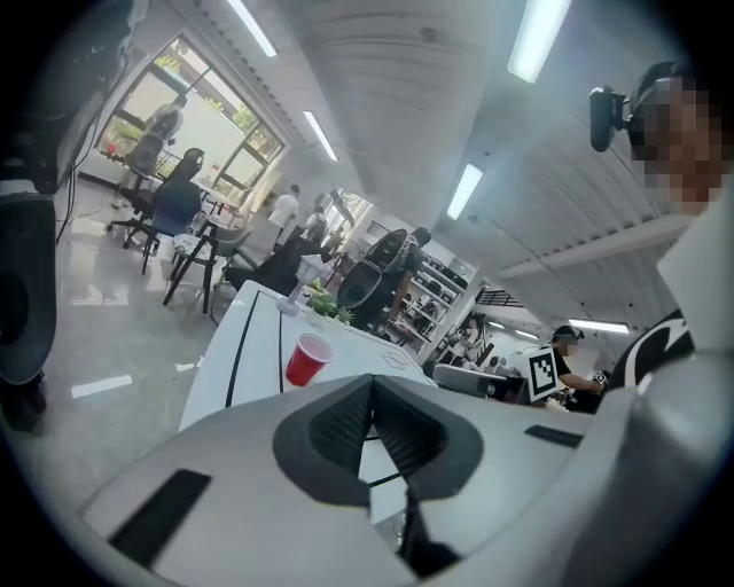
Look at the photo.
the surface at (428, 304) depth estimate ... 11.8 feet
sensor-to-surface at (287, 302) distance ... 1.6 feet
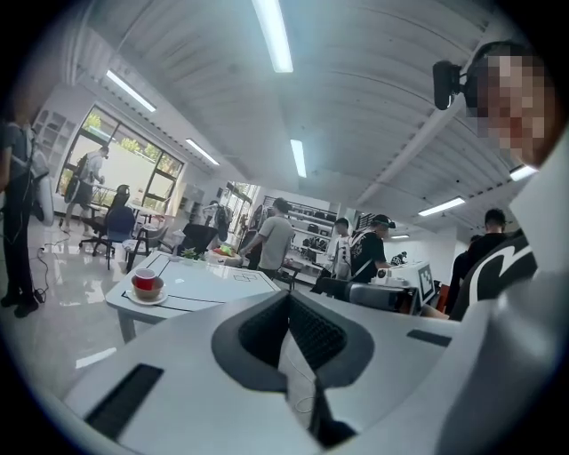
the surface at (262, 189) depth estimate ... 14.7 feet
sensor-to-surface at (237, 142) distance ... 8.7 feet
